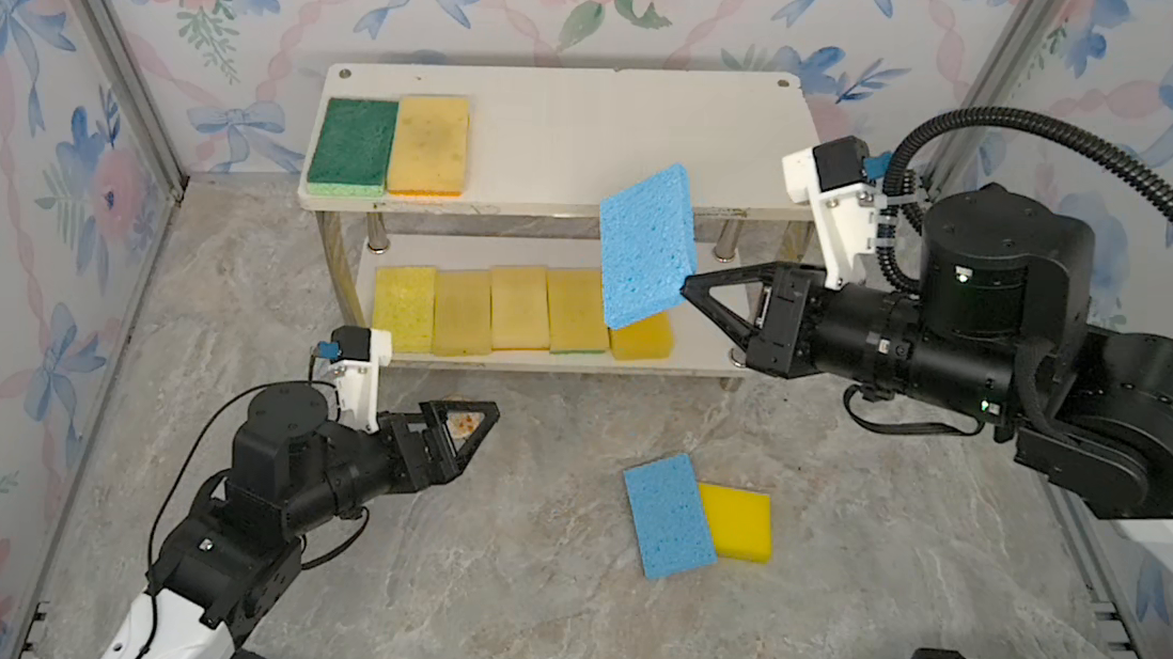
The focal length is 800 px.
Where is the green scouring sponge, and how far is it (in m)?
(354, 142), 0.749 m
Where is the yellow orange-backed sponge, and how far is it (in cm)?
(519, 313), 97.5 cm
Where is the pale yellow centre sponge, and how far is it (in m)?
(463, 297), 0.991 m
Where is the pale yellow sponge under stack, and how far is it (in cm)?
(429, 157), 74.0 cm
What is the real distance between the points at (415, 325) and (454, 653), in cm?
36.2
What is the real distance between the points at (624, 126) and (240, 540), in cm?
50.7
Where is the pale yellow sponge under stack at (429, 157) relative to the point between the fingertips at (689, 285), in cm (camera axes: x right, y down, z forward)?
-20.0, -11.3, 18.1
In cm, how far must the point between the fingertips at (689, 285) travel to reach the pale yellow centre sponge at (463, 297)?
47.1
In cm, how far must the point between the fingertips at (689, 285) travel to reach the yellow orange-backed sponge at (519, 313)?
43.3
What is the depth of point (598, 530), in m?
0.89
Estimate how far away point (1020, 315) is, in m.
0.38
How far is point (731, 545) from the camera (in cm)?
84.7
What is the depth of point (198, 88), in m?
1.14
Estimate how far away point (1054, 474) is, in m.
0.39
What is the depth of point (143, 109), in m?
1.13
